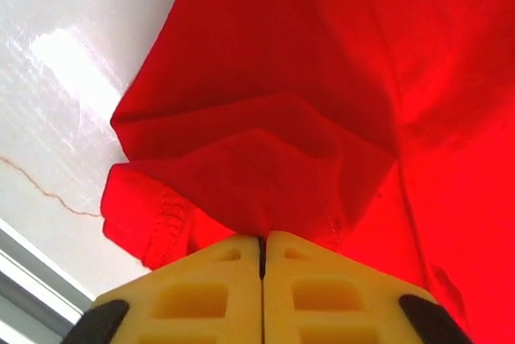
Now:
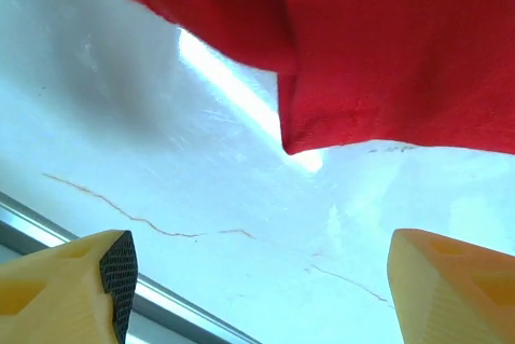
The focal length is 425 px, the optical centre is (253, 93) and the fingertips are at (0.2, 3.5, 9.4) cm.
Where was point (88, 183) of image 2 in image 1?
[11, 156]
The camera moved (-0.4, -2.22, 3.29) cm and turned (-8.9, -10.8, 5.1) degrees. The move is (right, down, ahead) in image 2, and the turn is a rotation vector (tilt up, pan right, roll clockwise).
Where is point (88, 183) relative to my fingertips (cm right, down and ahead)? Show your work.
Match in image 1: (11, 156)
Lens distortion: small
Without the rotation = (11, 156) rotated by (8.9, 10.8, -5.1) degrees = (113, 103)
Disparity in y = 103 - 183 = -80 px
Pixels from centre = 103 - 93 = 10 px
Depth = (focal length * move down - pixels from centre * move ahead) / disparity = (425 * (-2.22) - 10 * 3.29) / (-80) = (-943.5 - 32.9) / (-80) = -976.4 / (-80) = 12.2 cm
Right of the camera = (x - centre x) * depth / focal length = (88 - 253) * 12.2 / 425 = -4.7 cm
Down from the camera = (y - centre y) * depth / focal length = (183 - 93) * 12.2 / 425 = 2.6 cm
From the fingertips = (right, down, depth) - fingertips = (-4.7, 2.6, 12.2) - (0.2, 3.5, 9.4) = (-4.9, -0.9, 2.8) cm
Would closing now pinch that exact spot? no
